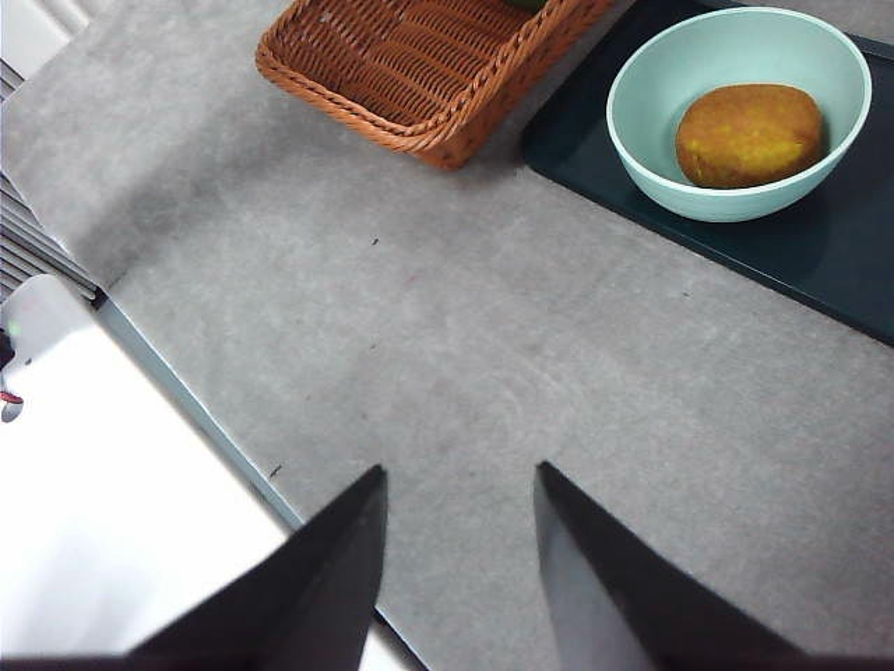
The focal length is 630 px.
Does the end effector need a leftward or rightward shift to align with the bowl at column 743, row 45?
right
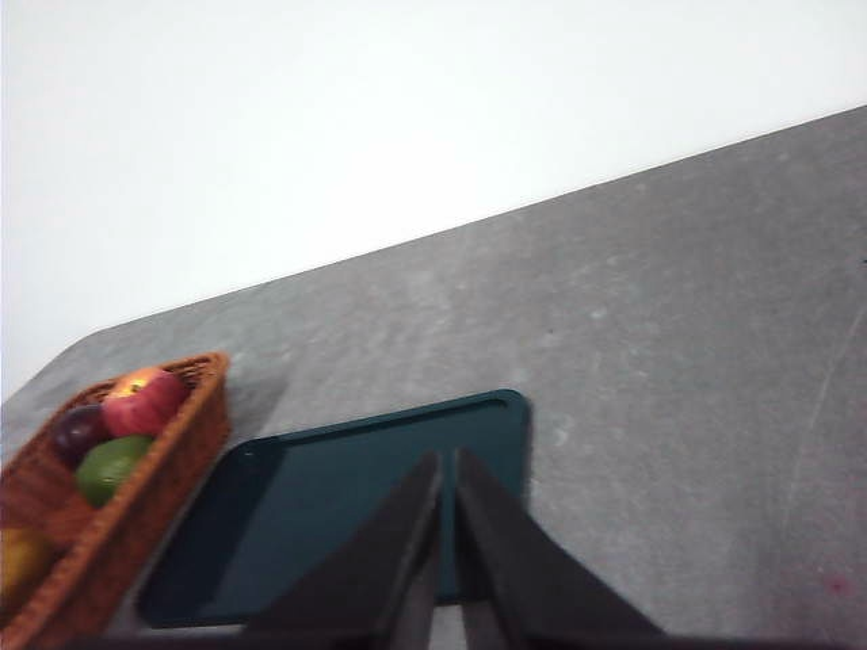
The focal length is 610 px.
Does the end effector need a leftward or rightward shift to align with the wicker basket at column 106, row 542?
left
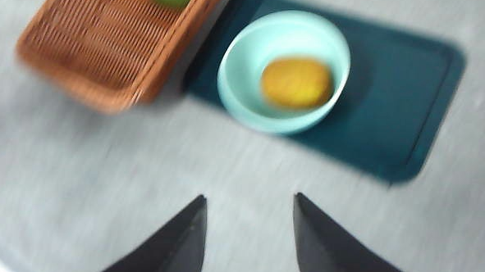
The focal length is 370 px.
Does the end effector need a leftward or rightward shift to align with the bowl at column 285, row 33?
right
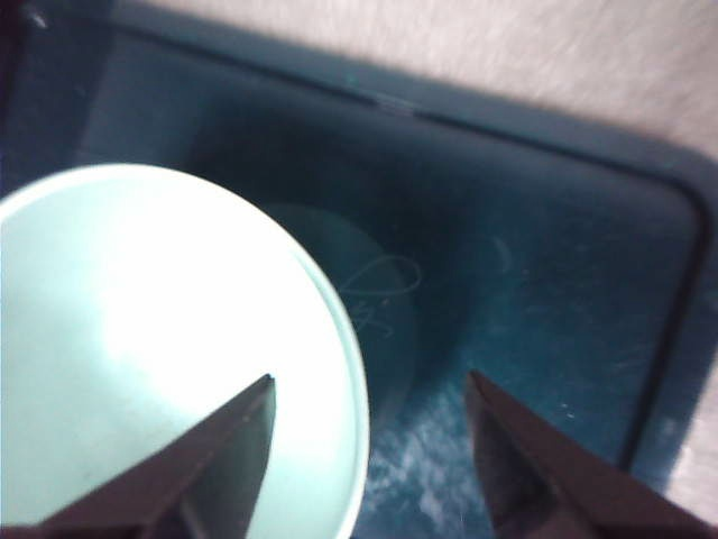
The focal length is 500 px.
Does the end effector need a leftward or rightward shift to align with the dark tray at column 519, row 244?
right
